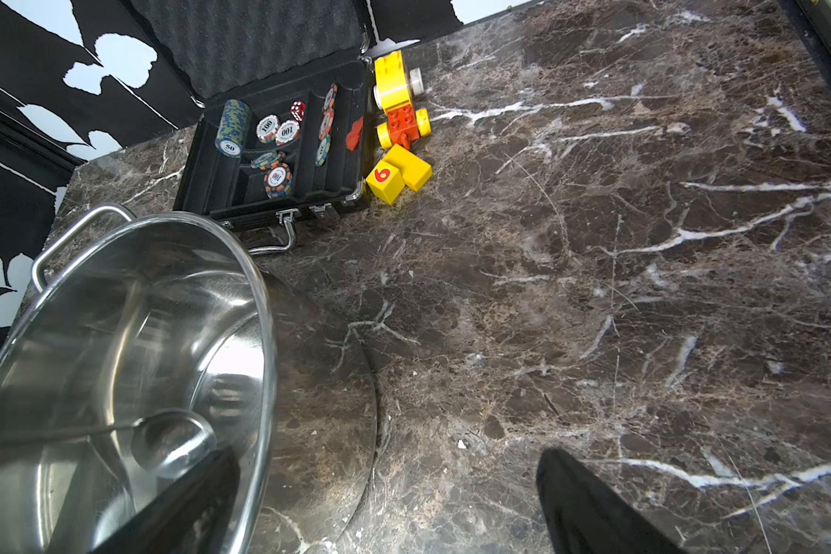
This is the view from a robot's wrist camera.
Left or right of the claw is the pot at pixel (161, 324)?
left

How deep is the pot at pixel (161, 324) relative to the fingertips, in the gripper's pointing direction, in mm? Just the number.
191

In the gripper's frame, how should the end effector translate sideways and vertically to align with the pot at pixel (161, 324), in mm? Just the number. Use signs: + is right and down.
(-219, 80)

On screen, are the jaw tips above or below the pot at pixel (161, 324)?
below

